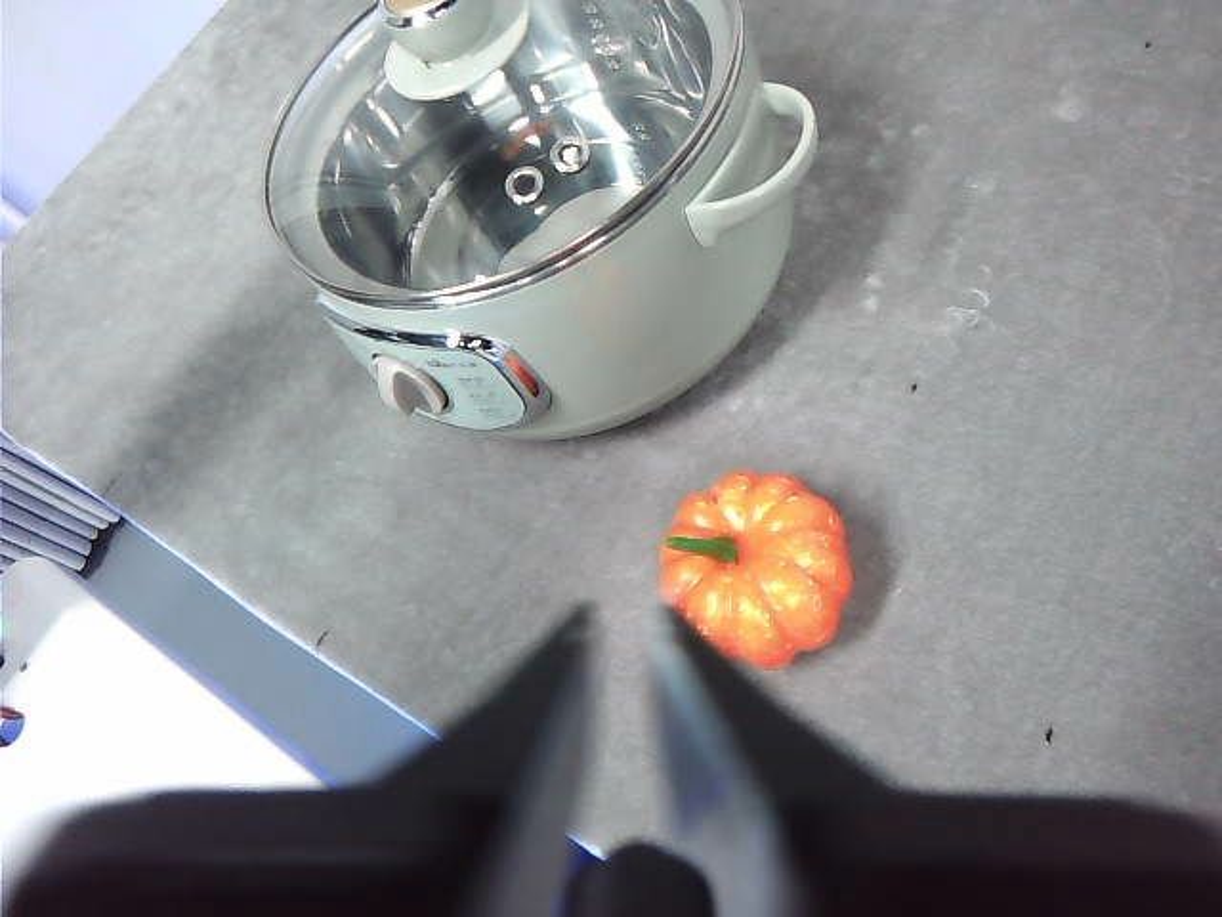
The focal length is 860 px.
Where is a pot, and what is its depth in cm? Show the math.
Pixel: (611, 344)
Edges: (268, 220), (793, 220)
Size in the image = 793 − 268 = 525 px
Physical size ≈ 25.6 cm
Depth = focal length × physical size ÷ size in the image = 860 × 25.6 ÷ 525 = 41.9 cm
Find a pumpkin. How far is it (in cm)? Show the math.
Pixel: (758, 566)
Edges: (669, 531), (846, 599)
Size in the image = √((846 − 669)² + (599 − 531)²) = 190 px
Physical size ≈ 7.7 cm
Depth = focal length × physical size ÷ size in the image = 860 × 7.7 ÷ 190 = 34.9 cm
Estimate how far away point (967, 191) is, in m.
0.454
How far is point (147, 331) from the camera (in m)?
0.630
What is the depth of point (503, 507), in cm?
45.8
